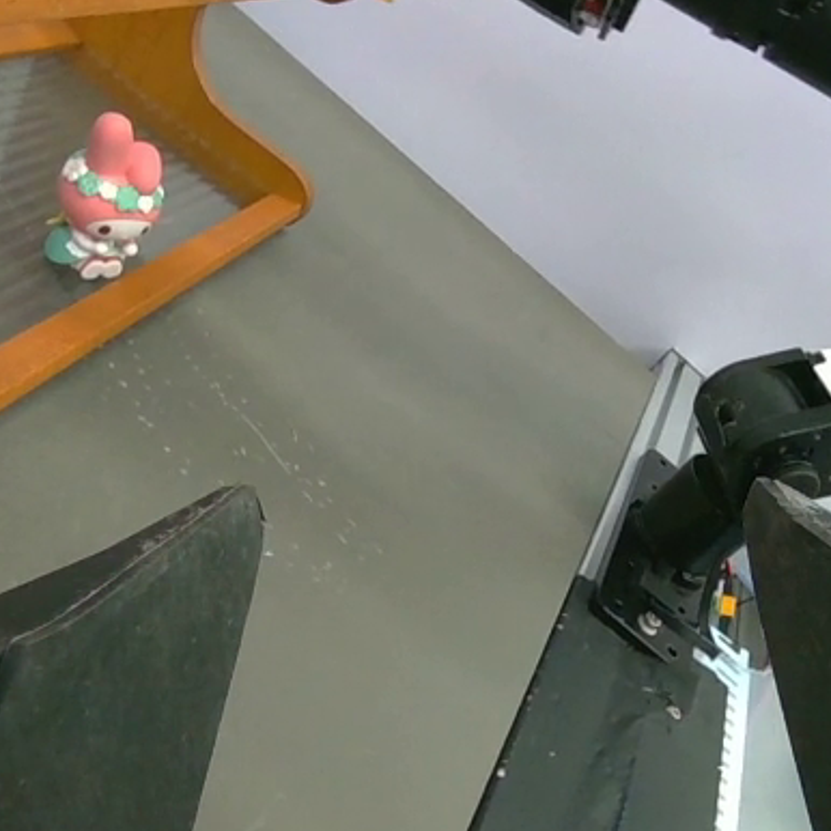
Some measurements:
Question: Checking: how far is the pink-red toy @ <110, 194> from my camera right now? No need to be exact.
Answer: 36 centimetres

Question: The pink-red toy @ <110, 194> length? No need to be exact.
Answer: 7 centimetres

